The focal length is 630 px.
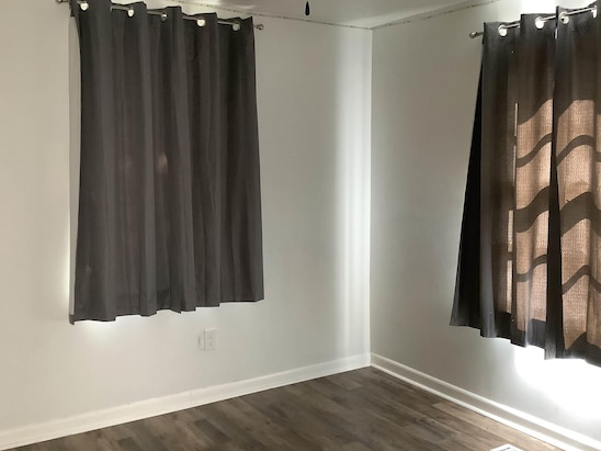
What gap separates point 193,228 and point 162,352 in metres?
0.73

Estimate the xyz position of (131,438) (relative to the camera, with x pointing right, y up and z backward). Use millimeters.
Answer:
(-868, -1089, -3234)

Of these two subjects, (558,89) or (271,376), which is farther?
(271,376)

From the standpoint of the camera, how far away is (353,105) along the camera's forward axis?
4.15 m

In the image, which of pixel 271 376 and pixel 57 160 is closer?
pixel 57 160

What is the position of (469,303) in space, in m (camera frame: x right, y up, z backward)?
(0.92, -0.42, -3.45)

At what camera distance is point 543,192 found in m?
3.02

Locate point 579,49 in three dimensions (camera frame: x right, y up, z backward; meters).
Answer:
(1.24, 0.78, -2.80)

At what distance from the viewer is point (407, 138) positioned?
395 cm

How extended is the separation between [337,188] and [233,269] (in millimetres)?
948

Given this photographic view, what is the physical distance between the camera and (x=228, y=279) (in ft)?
11.8

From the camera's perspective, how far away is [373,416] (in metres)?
3.52

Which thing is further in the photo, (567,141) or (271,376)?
(271,376)

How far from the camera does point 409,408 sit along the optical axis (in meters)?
3.62

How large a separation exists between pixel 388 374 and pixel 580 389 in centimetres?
137

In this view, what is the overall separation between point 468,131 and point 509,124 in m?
0.40

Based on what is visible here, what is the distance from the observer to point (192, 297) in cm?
342

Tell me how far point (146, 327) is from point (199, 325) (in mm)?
319

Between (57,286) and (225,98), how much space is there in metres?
1.36

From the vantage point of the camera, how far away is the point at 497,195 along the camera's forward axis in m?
3.25

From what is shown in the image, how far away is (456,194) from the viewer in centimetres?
363
